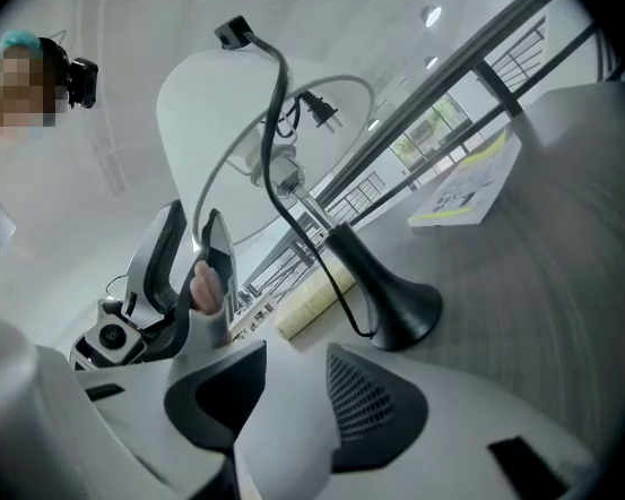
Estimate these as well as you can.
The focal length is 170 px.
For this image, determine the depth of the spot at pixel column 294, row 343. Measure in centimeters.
33.8
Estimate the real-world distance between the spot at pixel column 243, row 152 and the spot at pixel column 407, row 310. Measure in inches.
8.7
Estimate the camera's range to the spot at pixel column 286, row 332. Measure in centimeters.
35.6
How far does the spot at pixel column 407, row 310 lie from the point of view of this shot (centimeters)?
16.1
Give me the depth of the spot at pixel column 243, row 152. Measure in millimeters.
135
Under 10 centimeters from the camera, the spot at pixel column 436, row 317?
No
